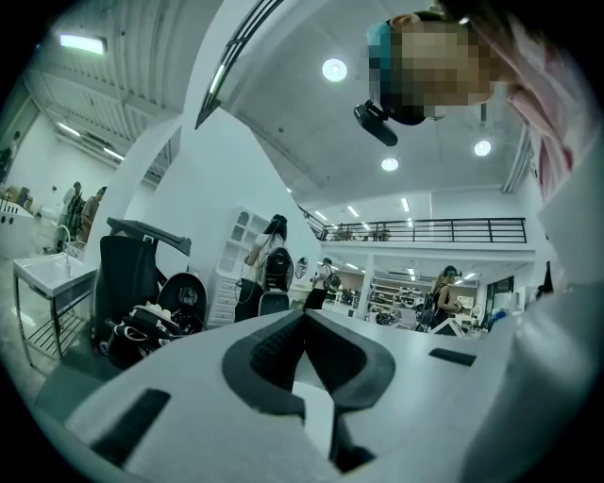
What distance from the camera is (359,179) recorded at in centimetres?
561.6

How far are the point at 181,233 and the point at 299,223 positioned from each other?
2.44 meters

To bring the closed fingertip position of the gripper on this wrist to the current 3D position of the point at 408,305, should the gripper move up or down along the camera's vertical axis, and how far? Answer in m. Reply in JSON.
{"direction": "down", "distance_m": 1.849}

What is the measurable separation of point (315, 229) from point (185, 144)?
5.37 meters

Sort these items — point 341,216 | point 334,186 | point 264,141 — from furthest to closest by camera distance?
point 341,216, point 334,186, point 264,141

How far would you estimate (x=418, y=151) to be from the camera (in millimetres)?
3424

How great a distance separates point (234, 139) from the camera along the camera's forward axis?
2.27 m

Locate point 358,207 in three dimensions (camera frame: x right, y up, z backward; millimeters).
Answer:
(2896, 1666, -6840)

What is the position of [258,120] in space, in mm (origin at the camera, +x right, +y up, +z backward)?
(-1647, 4581, -4356)

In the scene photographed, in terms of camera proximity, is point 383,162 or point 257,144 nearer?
point 257,144

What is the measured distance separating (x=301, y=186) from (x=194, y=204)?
599.4 cm

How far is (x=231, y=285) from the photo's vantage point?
1.82 m

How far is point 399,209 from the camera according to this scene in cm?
604.9

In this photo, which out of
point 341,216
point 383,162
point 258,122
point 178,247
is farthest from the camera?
point 341,216

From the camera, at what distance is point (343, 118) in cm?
362.0

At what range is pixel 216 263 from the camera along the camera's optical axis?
2053 mm

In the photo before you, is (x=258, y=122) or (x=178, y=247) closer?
(x=178, y=247)

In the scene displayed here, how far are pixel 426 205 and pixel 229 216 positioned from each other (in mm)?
7494

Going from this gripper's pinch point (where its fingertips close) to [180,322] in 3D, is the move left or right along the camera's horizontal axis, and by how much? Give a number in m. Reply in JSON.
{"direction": "left", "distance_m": 0.662}

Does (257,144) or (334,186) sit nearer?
(257,144)

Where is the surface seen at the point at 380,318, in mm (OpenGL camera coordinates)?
(2234, -2217, -3384)

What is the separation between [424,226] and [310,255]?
3949 millimetres

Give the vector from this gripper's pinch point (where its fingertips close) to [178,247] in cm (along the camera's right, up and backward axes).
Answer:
(-91.7, -0.6, -75.3)

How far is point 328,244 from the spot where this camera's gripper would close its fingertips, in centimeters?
583.6

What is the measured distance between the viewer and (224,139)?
7.000 feet

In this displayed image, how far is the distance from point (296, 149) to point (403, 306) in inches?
267.98

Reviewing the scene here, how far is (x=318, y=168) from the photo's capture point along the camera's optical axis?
5.93m
